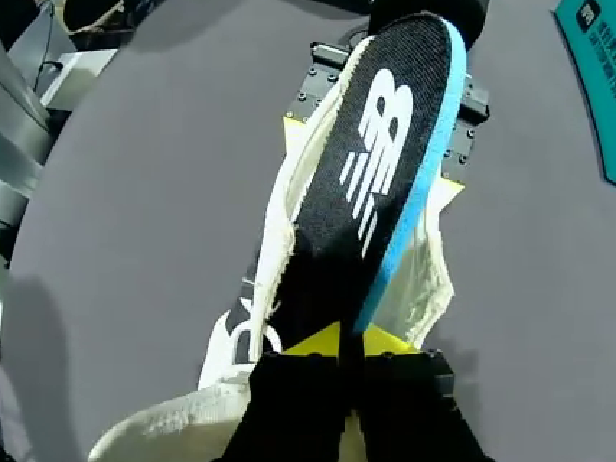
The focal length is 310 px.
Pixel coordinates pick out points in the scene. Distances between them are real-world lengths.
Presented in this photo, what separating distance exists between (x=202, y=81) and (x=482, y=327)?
326mm

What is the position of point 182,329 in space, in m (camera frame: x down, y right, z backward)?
(0.072, -0.092, -0.201)

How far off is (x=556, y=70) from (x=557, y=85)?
0.037 m

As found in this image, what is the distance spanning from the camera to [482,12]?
0.367ft

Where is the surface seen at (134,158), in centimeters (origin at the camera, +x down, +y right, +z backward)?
(-6.3, -16.1, -24.3)

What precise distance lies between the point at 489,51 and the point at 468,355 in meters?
0.328

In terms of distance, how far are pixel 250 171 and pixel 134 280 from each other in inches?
5.04

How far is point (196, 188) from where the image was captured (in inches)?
9.08

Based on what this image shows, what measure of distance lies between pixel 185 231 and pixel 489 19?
0.445 metres

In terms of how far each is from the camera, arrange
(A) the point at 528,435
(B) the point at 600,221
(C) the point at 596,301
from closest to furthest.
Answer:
(A) the point at 528,435
(C) the point at 596,301
(B) the point at 600,221

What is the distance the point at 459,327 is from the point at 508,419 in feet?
0.310

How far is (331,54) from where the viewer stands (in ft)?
0.601

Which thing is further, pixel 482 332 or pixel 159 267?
pixel 159 267

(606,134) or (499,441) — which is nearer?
(499,441)

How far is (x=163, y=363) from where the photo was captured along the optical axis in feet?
0.639

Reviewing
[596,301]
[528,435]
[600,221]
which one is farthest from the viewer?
[600,221]

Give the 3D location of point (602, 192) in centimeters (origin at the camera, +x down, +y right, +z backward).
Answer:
(-3.5, 30.8, -20.9)

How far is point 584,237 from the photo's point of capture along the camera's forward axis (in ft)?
0.653

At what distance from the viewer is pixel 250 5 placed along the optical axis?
0.981 feet

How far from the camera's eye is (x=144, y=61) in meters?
0.281

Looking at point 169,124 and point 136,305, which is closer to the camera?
point 136,305

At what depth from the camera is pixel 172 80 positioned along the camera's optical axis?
267mm

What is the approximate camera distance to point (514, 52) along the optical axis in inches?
10.49
